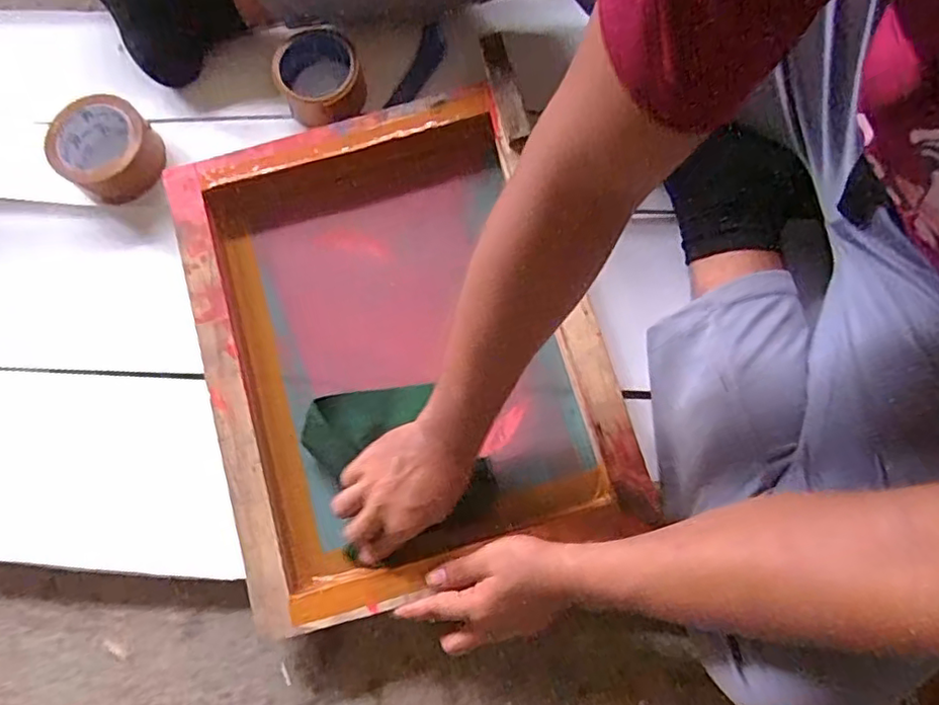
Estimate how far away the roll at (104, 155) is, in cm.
66.4
